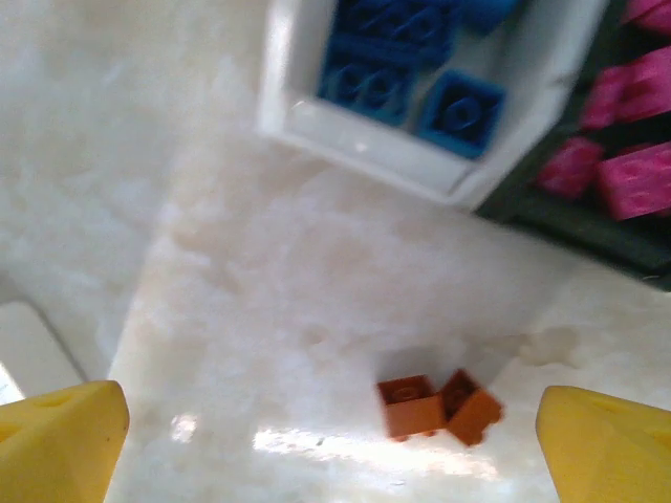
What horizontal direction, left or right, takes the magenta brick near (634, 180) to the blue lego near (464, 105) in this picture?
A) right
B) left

B

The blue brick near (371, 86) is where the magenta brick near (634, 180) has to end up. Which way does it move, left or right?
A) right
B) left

B

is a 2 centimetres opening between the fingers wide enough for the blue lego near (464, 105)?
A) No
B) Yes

A

